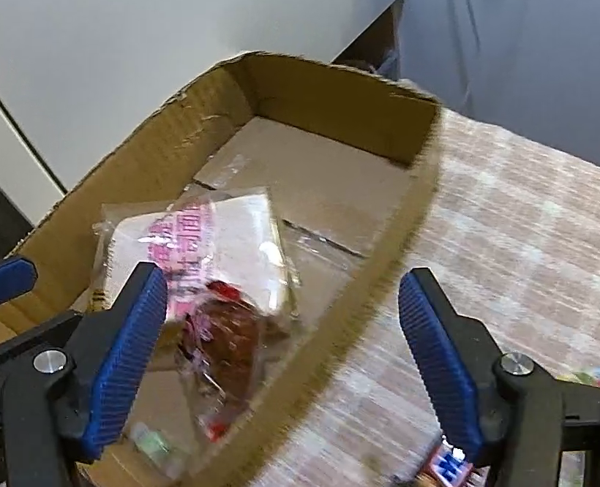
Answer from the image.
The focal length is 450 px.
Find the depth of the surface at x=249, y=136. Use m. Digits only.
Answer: 0.337
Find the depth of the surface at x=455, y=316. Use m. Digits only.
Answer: 0.095
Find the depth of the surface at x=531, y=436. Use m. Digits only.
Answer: 0.061
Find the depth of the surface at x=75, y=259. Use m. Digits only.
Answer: 0.268
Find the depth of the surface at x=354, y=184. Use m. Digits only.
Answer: 0.295
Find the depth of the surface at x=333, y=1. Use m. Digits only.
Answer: 0.533
